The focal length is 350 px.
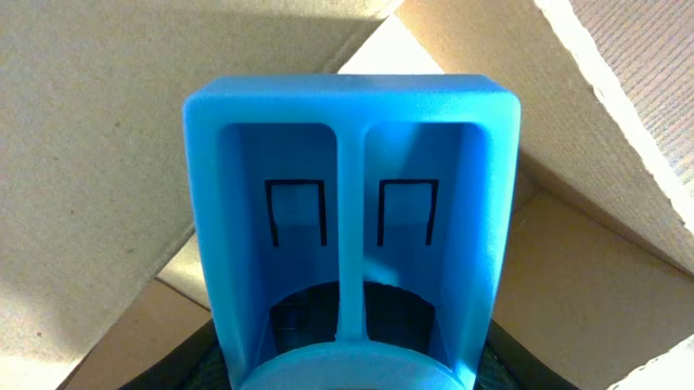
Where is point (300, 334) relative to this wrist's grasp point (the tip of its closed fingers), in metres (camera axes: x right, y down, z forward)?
(-0.010, -0.001, -0.013)

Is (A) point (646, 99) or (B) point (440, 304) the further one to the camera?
(A) point (646, 99)

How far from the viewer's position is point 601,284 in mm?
134

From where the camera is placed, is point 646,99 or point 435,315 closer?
point 435,315

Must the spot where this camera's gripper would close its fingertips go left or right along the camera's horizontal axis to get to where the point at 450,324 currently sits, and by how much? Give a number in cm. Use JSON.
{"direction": "right", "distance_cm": 2.2}

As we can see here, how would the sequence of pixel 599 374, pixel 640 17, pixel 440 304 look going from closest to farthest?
pixel 440 304 < pixel 599 374 < pixel 640 17

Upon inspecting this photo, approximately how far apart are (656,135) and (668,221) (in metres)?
0.132

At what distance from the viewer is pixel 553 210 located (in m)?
0.176

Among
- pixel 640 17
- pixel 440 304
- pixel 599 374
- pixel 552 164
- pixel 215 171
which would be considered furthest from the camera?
pixel 640 17

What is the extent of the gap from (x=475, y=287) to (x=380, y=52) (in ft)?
0.413

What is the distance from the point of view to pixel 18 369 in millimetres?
97

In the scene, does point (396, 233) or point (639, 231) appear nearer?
point (396, 233)

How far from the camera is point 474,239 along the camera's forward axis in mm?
62

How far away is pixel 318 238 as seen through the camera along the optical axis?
0.247ft

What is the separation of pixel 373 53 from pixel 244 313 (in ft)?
0.426

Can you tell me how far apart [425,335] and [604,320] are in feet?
0.286

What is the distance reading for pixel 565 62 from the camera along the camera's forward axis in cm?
7.4

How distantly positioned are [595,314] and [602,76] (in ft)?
0.321

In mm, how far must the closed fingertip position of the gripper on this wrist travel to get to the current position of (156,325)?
123

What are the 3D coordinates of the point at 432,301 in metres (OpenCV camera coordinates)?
(0.019, 0.025, 0.083)

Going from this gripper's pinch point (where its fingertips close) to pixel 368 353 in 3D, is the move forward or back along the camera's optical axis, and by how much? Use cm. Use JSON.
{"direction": "back", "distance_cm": 3.0}

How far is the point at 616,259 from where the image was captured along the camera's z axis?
136mm

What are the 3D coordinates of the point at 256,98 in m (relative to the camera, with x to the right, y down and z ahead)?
(-0.014, -0.014, 0.052)

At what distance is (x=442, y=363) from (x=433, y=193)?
3.7cm

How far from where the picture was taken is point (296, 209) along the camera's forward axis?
0.072 metres

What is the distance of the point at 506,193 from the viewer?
57mm

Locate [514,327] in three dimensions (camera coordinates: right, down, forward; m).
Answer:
(0.071, 0.057, 0.150)
